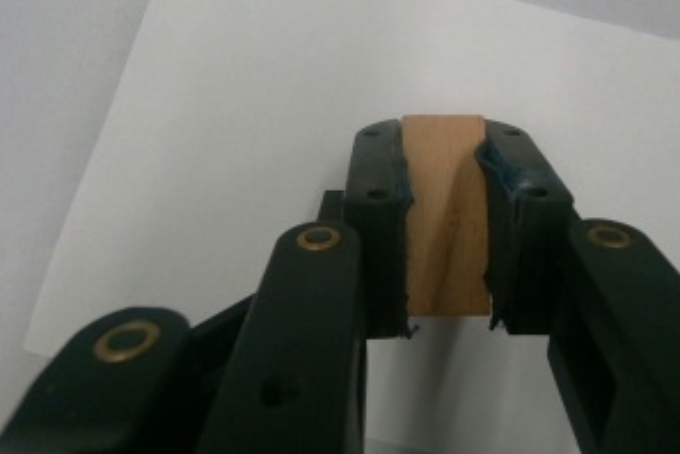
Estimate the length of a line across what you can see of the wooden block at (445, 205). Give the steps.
Physical size ≈ 4.0 cm
Endpoints: (443, 114), (449, 314)
Size in the image = sqrt((449 - 443)^2 + (314 - 114)^2) = 200 px
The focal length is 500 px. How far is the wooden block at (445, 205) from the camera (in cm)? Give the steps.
Distance = focal length * physical size / size in the image = 500 * 4.0 / 200 = 10.0 cm
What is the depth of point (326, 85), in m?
0.113
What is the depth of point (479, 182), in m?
0.098
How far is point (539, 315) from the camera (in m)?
0.087
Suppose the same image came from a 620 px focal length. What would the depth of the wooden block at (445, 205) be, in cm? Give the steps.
Distance = focal length * physical size / size in the image = 620 * 4.0 / 200 = 12.4 cm
